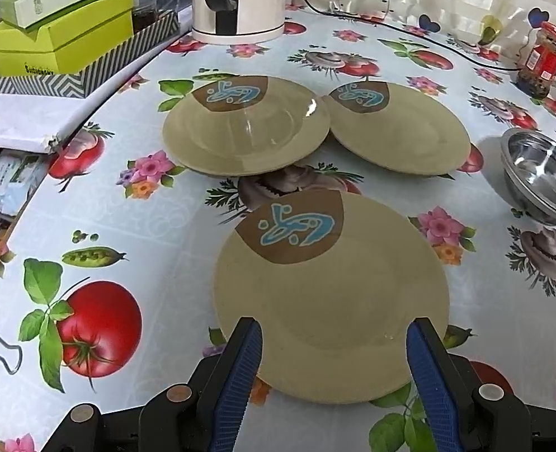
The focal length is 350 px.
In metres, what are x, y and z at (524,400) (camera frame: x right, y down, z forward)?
(0.160, 0.117, 0.163)

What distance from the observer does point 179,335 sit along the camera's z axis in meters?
0.196

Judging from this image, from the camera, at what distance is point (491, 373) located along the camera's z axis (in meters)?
0.177

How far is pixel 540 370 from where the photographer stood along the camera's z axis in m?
0.175

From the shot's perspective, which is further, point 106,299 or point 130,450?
point 106,299

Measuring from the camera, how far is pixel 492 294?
21.3cm

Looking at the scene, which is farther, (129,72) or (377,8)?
(377,8)

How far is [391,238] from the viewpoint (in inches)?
9.08

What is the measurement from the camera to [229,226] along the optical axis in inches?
9.71

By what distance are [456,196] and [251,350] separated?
0.793 feet

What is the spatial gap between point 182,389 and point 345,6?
693 millimetres

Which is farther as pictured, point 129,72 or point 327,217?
point 129,72

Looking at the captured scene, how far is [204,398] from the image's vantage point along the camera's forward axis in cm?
7.7

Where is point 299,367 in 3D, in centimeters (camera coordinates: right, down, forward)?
(1.0, 7.7, 17.7)

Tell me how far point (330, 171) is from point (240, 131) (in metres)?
0.090

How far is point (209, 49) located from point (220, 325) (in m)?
0.390

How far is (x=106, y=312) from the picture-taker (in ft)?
0.665

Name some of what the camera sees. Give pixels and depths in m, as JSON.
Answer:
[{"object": "red-lidded jar", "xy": [546, 60], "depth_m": 0.378}, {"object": "steel bowl", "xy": [549, 177], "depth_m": 0.279}]
